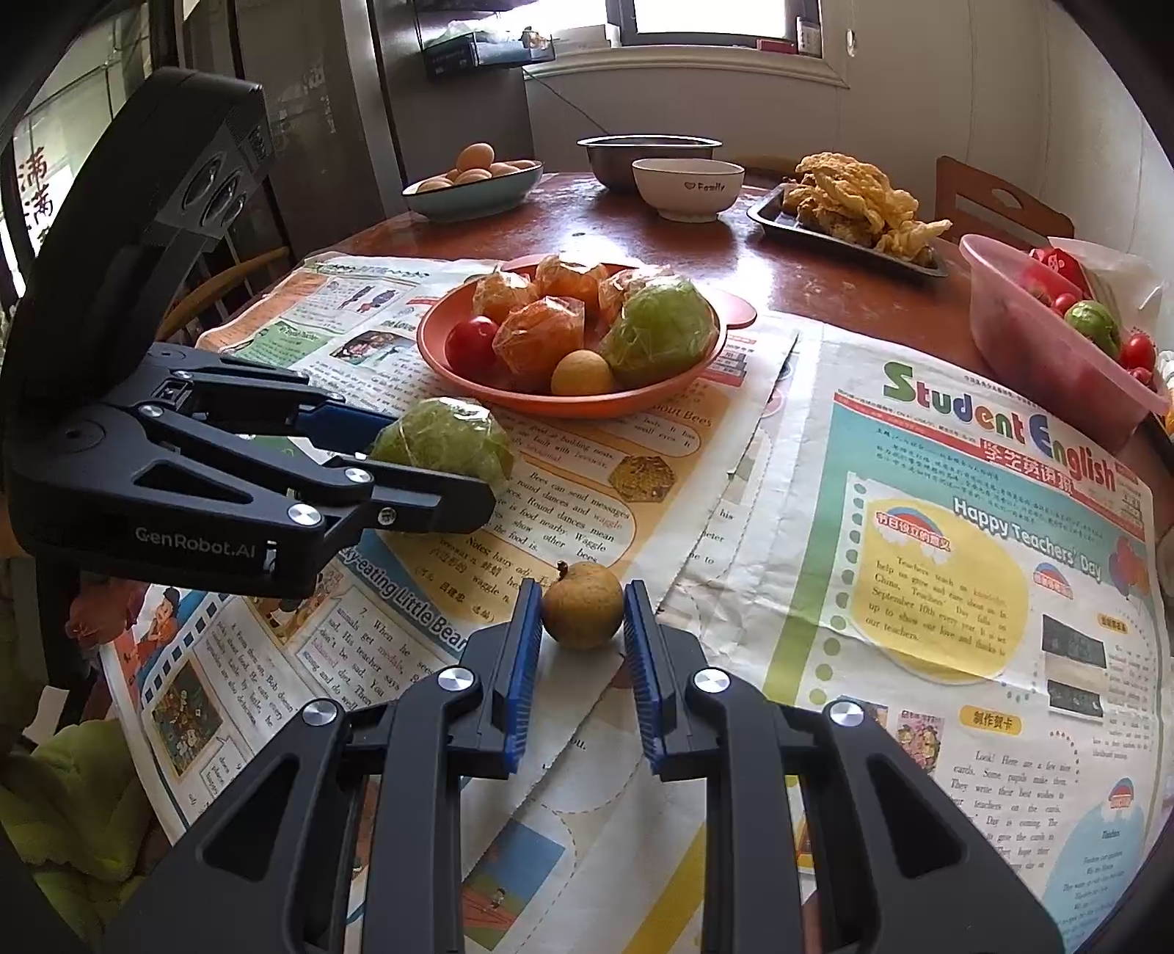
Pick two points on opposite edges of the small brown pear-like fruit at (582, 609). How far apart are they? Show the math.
True size ≈ 2.3 cm
Edges: (582, 562), (582, 649)
Apparent size = 649 - 562 = 87 px
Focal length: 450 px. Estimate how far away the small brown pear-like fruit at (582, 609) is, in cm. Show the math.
Distance = focal length * true size / apparent size = 450 * 2.3 / 87 = 11.9 cm
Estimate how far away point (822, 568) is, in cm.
13.4
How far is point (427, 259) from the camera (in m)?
0.38
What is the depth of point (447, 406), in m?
0.15
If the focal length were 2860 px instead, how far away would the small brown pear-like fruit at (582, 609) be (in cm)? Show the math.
Distance = focal length * true size / apparent size = 2860 * 2.3 / 87 = 75.6 cm
